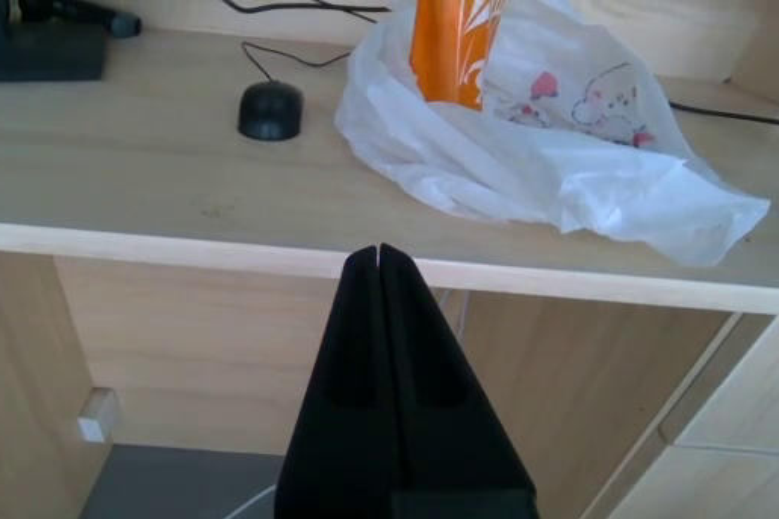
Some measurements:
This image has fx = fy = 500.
How wide is the black mouse, for grasping purposes, in cm? Reply in plain English.
Just about 4.8 centimeters.
Is the black mouse nearer to the camera than the bag near (571, 158), or the other way round? Reply in plain English.
the bag
Camera-to-orange drink bottle range, in cm? Reply in plain English.
Maybe 32.6 centimeters.
